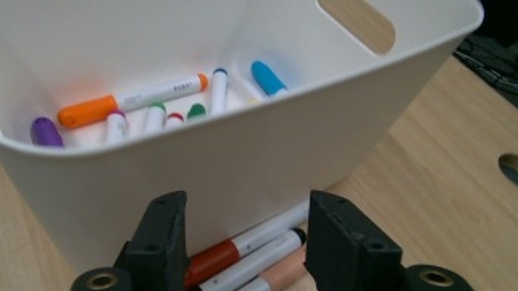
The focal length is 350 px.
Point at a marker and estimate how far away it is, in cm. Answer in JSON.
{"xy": [87, 112], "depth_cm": 27.9}
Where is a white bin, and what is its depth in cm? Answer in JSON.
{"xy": [58, 52], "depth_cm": 25.3}
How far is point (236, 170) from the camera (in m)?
0.15
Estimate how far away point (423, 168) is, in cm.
32.8
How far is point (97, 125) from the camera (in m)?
0.29
